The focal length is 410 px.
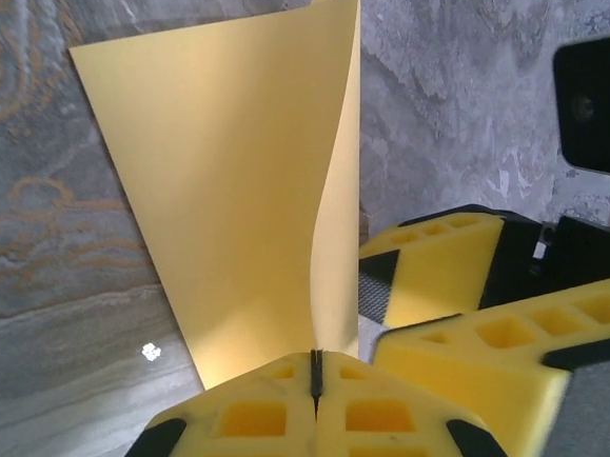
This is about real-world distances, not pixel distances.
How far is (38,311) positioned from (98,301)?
11mm

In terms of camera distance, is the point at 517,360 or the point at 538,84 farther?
the point at 538,84

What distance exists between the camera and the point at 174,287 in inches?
3.86

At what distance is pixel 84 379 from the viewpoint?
0.278 ft

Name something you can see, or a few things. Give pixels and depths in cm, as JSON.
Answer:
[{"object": "paper", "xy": [231, 179], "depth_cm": 10.6}]

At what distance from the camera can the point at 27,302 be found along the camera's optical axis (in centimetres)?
7.4

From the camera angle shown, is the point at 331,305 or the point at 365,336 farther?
the point at 365,336

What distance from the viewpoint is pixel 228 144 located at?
103 mm

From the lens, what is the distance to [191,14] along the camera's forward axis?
8.9 centimetres

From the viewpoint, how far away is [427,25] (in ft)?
0.575

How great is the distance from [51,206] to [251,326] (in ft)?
0.205

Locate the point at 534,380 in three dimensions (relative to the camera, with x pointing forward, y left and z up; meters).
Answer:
(0.077, -0.043, -0.029)

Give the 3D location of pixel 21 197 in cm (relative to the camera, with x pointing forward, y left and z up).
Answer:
(7.1, 4.9, 0.5)

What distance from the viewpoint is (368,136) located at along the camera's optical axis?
0.153m

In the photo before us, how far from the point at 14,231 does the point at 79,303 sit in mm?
19

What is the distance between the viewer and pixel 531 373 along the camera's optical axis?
0.077 m

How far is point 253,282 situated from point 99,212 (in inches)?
1.87

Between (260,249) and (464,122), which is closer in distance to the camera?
(260,249)
